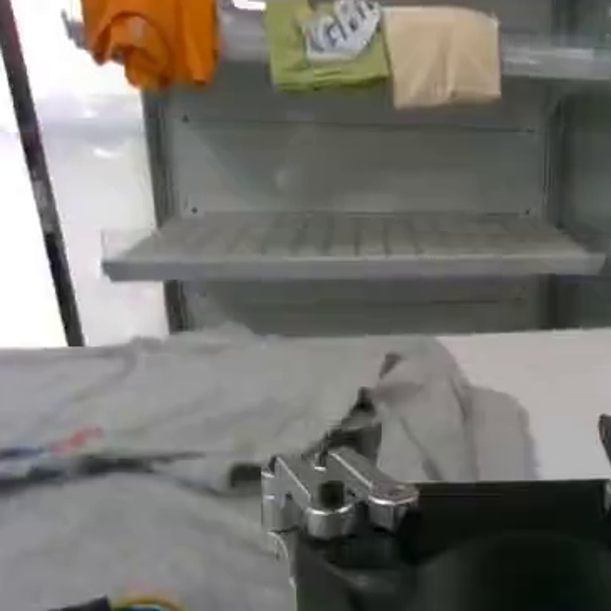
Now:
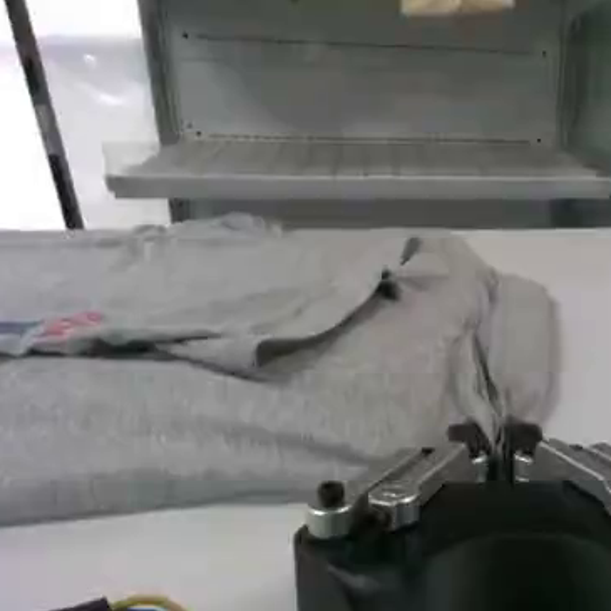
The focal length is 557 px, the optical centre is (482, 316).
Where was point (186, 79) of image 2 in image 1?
[183, 159]
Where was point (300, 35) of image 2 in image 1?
[295, 117]
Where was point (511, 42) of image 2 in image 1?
[499, 122]
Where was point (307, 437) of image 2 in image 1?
out of view
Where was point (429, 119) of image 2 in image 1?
[420, 194]
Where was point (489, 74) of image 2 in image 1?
[478, 151]
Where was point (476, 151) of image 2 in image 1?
[466, 225]
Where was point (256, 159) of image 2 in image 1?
[250, 238]
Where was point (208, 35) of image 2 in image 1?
[206, 118]
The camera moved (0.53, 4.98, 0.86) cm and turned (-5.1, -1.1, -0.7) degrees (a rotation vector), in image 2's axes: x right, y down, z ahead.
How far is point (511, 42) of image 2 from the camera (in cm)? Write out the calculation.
Same point in image 1: (499, 122)
Lens distortion: small
With the camera's turn undone = (499, 122) rotated by (5.1, 1.1, 0.7) degrees = (513, 65)
Shift in y = 65 - 42 = 23 px
Pixels from centre = 65 - 316 = -251 px
Depth = (focal length * move down - pixels from centre * move ahead) / shift = (557 * 4.98 - (-251) * 0.86) / 23 = (2773.86 - (-215.86)) / 23 = 2989.72 / 23 = 130.0 cm
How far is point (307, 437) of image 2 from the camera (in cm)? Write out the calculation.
Same point in image 1: out of view, so can't triangulate
Depth by eye: about 21.9 cm
